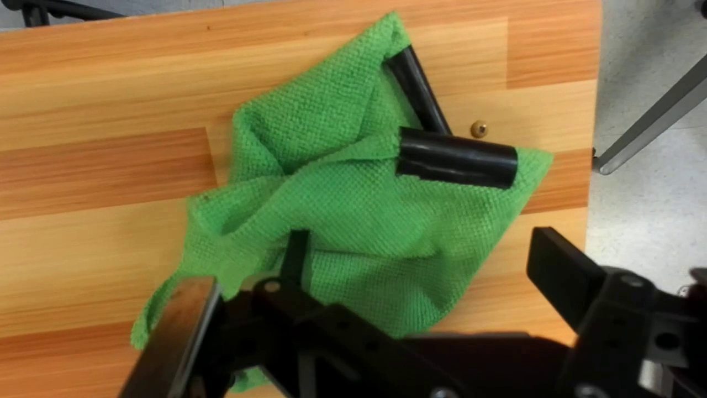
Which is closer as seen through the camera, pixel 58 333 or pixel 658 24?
pixel 58 333

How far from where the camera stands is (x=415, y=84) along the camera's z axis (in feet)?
0.592

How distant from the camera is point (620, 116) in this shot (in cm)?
91.0

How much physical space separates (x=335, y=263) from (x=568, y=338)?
153 mm

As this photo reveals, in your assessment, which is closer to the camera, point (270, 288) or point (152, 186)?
point (270, 288)

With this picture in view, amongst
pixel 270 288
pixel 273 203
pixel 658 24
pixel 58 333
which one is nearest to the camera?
pixel 270 288

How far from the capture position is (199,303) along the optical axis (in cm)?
10.4

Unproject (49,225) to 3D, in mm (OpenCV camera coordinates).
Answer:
(-146, 12, 194)

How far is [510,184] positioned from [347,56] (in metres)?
0.089

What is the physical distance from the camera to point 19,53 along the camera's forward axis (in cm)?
17.0

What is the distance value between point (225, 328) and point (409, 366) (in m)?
0.055

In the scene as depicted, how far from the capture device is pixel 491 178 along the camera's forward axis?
172 millimetres

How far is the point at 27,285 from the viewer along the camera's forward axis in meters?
0.204

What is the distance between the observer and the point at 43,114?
178 millimetres

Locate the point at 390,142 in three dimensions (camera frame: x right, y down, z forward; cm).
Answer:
(1.5, -2.4, 16.9)

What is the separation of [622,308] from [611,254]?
3.614ft

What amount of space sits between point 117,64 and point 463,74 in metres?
0.153

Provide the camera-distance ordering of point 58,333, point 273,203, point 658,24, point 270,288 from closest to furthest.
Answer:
point 270,288
point 273,203
point 58,333
point 658,24

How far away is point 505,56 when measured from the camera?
18.8 cm

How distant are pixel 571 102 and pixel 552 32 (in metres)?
0.034

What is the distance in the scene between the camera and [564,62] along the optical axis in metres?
0.190

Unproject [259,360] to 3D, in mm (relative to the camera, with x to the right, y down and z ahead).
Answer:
(-27, 45, 115)

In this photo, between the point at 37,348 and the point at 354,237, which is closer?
the point at 354,237
